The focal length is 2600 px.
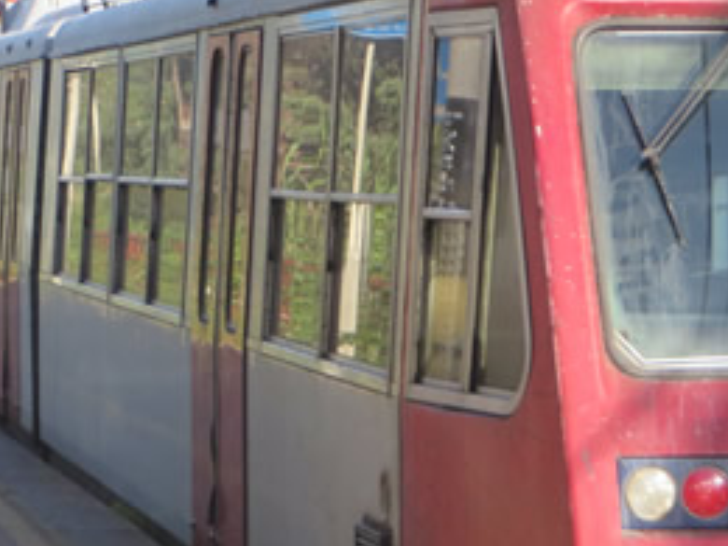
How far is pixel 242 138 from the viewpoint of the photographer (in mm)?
9635

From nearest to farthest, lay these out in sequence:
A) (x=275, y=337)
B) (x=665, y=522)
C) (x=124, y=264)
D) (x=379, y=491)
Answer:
(x=665, y=522) → (x=379, y=491) → (x=275, y=337) → (x=124, y=264)

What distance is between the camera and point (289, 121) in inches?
352

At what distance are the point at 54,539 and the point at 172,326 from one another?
1271mm

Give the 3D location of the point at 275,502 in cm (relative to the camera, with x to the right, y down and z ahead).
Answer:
(-30, 80, 910)

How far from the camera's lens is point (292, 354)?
28.7 feet

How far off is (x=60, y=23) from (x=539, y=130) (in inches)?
338

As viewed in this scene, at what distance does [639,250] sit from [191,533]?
180 inches

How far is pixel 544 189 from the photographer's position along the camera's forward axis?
21.1 feet

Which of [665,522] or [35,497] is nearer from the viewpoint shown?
[665,522]

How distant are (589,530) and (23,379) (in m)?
9.95

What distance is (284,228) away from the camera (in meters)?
8.96

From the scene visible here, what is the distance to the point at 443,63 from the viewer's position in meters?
7.07

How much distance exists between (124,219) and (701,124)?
246 inches

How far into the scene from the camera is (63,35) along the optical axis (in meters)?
14.2

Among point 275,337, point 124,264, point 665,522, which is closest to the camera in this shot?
point 665,522

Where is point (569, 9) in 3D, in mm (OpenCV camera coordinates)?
(518, -664, 6517)

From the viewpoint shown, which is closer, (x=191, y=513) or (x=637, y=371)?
(x=637, y=371)

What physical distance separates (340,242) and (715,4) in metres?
1.99

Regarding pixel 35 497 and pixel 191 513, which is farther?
pixel 35 497

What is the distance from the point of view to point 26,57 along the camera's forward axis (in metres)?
15.5

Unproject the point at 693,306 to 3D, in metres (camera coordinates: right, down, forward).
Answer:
(0.82, 0.08, 6.44)

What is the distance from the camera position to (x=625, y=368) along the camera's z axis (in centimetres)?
634
